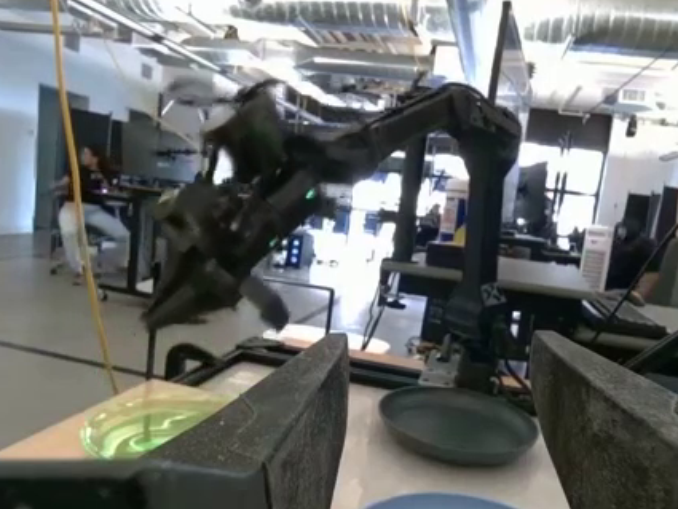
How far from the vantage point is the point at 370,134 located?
0.56m

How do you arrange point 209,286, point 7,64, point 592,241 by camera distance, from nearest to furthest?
point 209,286
point 592,241
point 7,64

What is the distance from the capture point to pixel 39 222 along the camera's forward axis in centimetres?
582.7

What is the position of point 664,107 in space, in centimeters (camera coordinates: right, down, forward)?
(308.2, -139.8, 460.8)

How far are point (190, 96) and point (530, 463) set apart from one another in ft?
16.85

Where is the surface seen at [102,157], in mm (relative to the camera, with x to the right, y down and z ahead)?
(-1675, -693, 3908)

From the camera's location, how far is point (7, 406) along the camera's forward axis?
2.38m

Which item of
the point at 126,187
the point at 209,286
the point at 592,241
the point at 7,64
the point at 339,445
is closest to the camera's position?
the point at 339,445

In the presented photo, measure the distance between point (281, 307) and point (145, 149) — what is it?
12.657 feet

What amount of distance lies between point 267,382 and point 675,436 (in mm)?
57

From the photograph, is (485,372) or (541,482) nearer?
(541,482)

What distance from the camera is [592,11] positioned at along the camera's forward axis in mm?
3239

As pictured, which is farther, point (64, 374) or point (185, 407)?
point (64, 374)

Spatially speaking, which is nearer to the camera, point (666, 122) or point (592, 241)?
point (592, 241)

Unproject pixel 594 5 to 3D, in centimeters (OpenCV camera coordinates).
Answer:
(165.7, -162.0, 322.4)

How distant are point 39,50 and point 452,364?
20.622 ft

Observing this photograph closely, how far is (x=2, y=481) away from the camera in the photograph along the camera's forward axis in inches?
1.47

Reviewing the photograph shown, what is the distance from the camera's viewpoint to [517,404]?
0.71 meters

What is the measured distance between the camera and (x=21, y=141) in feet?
18.73

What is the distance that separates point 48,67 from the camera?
5733 millimetres

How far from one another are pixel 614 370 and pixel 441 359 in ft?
2.56

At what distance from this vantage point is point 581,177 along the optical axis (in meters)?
4.82

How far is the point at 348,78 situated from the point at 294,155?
483.9cm
